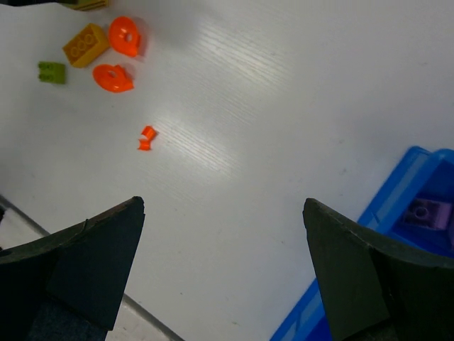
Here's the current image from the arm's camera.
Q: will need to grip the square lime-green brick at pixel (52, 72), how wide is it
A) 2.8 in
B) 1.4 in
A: B)
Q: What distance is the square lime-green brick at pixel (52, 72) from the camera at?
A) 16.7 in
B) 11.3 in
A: A)
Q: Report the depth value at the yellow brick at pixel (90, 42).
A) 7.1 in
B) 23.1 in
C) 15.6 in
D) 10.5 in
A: C)
